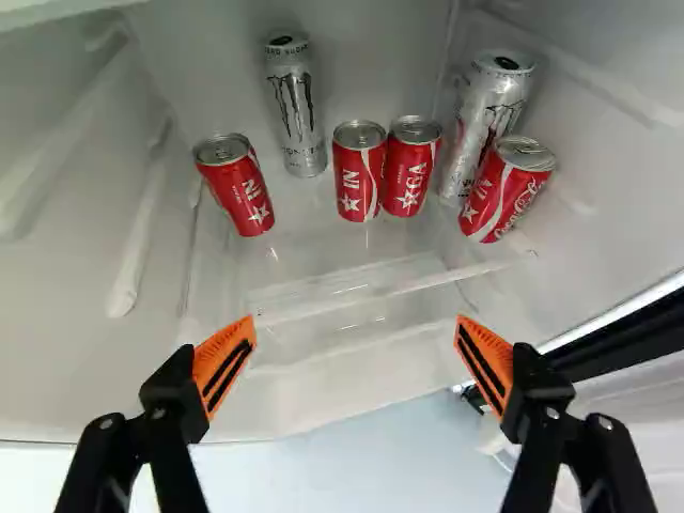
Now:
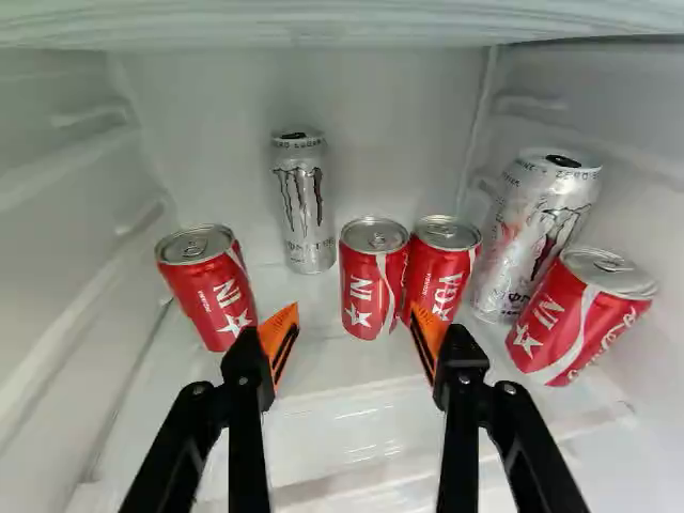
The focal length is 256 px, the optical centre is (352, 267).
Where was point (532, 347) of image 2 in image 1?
[472, 216]
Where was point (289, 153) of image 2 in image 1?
[280, 59]
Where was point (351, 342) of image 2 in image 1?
[345, 225]
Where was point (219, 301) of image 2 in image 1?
[247, 195]
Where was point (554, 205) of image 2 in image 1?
[494, 103]
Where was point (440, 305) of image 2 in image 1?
[411, 190]
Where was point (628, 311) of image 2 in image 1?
[531, 180]
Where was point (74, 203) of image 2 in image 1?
[119, 120]
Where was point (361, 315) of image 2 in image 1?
[352, 202]
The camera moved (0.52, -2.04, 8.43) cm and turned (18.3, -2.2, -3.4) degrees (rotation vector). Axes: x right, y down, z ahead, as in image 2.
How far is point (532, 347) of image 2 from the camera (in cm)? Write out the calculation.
In image 1: (472, 216)
Lens distortion: small
Corrected for the turn = (472, 216) rotated by (-18.3, 2.2, 3.4) degrees = (484, 306)
Shift in x = 484 - 532 = -48 px
Pixels from centre = 484 - 352 = 132 px
Depth = (focal length * move right - pixels from centre * move ahead) / shift = (256 * 0.52 - 132 * 8.43) / (-48) = (133.12 - 1112.76) / (-48) = -979.64 / (-48) = 20.4 cm
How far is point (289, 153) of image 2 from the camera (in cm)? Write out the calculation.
In image 1: (280, 59)
Lens distortion: small
Corrected for the turn = (280, 59) rotated by (-18.3, 2.2, 3.4) degrees = (310, 168)
Shift in x = 310 - 289 = 21 px
Pixels from centre = 310 - 352 = -42 px
Depth = (focal length * move right - pixels from centre * move ahead) / shift = (256 * 0.52 - (-42) * 8.43) / 21 = (133.12 - (-354.06)) / 21 = 487.18 / 21 = 23.2 cm
